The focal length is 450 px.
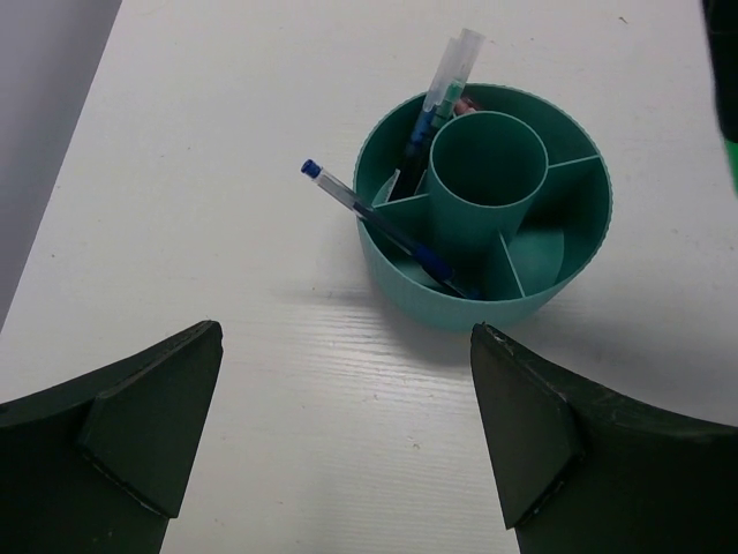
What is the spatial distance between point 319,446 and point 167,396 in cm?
21.5

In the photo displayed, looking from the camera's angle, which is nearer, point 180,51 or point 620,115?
point 620,115

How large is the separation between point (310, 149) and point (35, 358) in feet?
0.900

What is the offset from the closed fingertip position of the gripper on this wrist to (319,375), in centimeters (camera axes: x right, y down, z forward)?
(-2.3, 5.1, 17.5)

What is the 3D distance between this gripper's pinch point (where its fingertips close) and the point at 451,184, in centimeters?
17.8

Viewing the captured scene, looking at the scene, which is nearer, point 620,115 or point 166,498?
point 166,498

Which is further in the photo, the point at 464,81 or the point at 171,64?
the point at 171,64

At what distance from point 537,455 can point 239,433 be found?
26.2 centimetres

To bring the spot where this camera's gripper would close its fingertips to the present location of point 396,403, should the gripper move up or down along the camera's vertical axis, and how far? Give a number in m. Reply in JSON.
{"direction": "down", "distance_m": 0.068}

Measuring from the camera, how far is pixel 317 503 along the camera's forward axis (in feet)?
0.969

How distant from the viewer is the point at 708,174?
1.181 ft

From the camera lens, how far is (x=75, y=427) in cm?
7.5

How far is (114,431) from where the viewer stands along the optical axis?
87 mm

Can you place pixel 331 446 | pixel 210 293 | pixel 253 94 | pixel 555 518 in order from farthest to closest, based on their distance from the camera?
1. pixel 253 94
2. pixel 210 293
3. pixel 331 446
4. pixel 555 518

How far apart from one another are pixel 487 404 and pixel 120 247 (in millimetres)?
344

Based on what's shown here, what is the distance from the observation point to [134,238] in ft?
1.229

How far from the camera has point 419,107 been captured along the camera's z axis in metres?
0.293

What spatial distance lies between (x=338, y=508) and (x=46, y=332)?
260mm

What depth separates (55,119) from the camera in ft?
1.427

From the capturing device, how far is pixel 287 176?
387 mm

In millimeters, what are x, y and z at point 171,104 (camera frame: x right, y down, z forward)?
(-178, -167, 423)

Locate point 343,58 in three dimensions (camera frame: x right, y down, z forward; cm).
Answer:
(-1.6, -21.3, 43.0)

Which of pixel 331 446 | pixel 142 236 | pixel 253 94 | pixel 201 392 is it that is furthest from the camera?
pixel 253 94

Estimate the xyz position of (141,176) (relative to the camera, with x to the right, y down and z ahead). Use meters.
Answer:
(-0.193, -0.093, 0.397)

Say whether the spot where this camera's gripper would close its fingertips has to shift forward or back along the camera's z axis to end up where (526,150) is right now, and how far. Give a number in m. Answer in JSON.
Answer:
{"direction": "forward", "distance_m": 0.105}

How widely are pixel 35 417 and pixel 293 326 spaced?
26.8cm

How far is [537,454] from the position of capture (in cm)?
9.2
